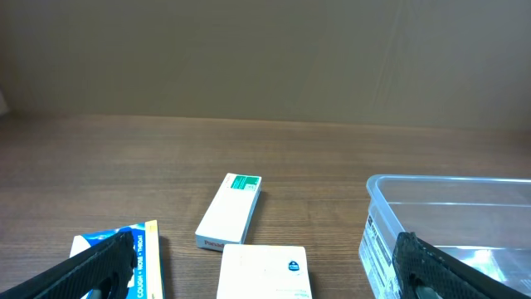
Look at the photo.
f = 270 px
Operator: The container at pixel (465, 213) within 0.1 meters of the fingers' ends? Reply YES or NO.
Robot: NO
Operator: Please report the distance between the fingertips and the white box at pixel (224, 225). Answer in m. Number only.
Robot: 0.216
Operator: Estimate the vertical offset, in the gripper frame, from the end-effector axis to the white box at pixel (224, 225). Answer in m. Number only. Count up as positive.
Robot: -0.135
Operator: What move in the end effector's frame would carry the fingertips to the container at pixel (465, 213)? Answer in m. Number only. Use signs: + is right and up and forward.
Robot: 0.223, -0.121, 0.166
